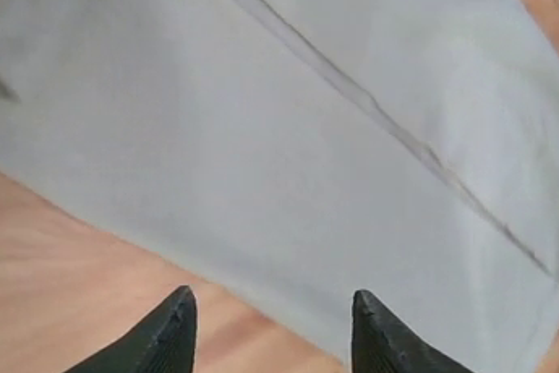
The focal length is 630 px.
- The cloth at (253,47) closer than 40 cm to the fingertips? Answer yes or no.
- yes
